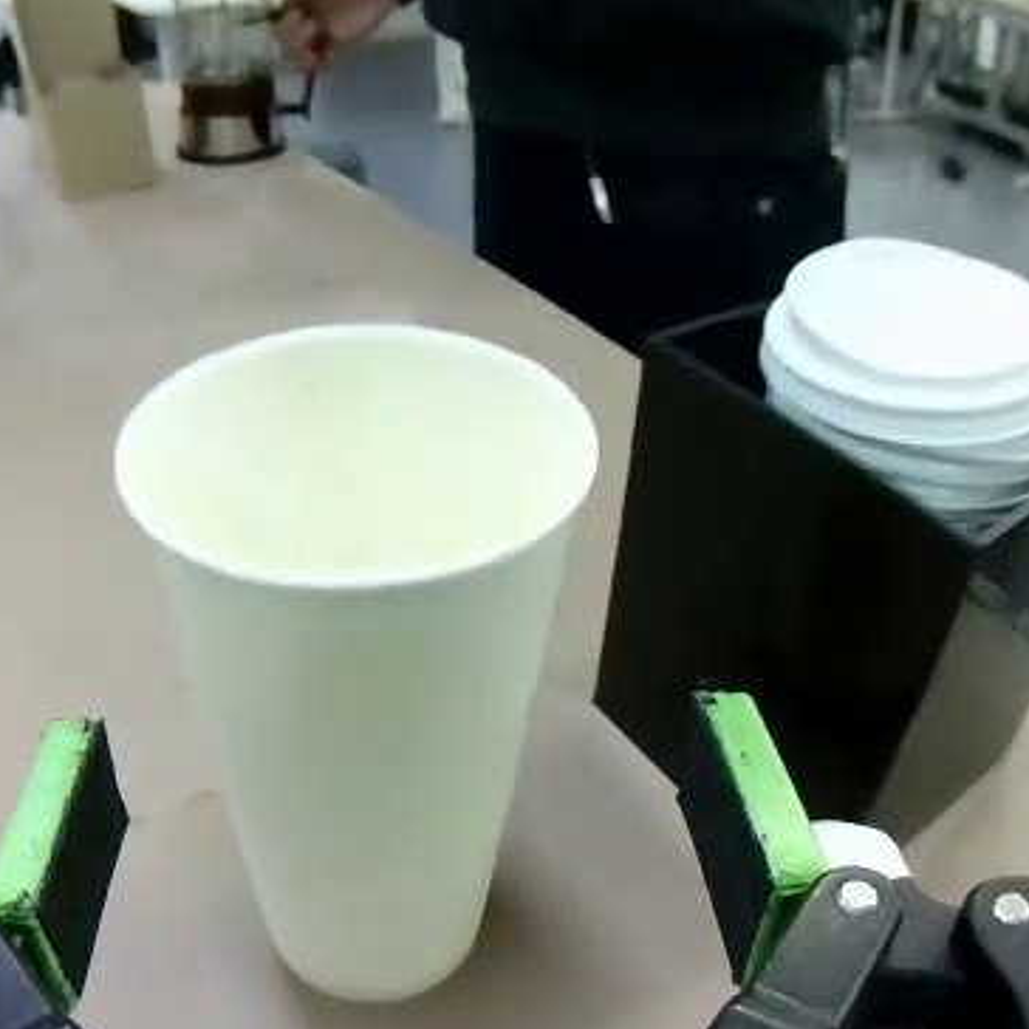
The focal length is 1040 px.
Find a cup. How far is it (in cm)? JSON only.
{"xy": [357, 498], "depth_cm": 23.6}
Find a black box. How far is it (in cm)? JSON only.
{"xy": [891, 640], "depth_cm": 21.7}
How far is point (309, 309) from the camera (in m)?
0.603
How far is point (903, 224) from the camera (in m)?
3.165
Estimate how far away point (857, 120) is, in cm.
434.5
